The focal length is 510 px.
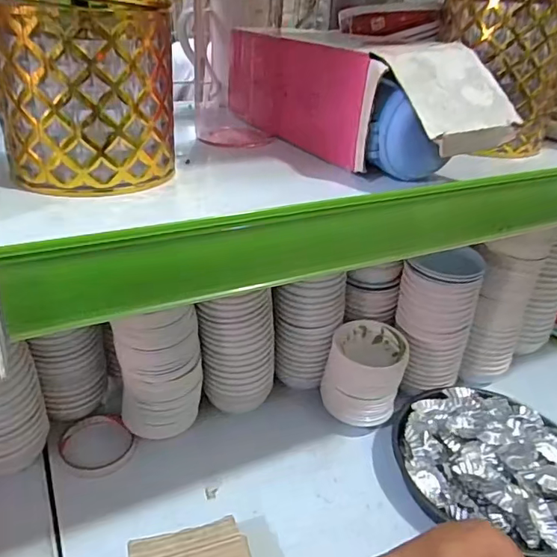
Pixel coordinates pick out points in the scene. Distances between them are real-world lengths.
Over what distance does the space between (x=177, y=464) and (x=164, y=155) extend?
0.380 meters

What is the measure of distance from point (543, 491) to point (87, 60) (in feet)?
1.812

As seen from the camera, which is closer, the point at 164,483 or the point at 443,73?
the point at 443,73

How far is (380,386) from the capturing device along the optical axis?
593 mm

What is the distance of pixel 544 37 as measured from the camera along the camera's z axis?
1.203 feet

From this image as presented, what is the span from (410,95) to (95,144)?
177 mm

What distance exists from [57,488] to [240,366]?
0.749ft

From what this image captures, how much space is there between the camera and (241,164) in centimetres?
35.3

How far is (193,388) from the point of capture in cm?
56.5

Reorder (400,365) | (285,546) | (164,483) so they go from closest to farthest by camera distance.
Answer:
(285,546) < (164,483) < (400,365)

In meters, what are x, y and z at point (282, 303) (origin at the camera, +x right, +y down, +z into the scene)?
(0.004, 0.031, 0.607)

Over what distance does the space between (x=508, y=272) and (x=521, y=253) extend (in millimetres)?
26

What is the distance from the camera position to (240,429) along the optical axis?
59.6 centimetres

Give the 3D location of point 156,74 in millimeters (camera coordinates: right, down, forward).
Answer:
(-68, -114, 279)

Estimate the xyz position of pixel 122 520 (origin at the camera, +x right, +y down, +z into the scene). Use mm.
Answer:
(-156, 242, 502)

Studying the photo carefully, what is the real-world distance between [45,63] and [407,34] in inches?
11.47

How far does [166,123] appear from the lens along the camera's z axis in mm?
297

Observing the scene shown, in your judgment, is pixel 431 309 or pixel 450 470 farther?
pixel 431 309

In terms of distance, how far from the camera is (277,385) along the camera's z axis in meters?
0.681

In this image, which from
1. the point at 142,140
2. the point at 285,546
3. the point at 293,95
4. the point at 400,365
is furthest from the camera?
the point at 400,365

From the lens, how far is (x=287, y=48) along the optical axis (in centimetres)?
38.2

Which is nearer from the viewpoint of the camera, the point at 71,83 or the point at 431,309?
the point at 71,83

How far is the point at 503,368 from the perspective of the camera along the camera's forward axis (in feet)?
2.270
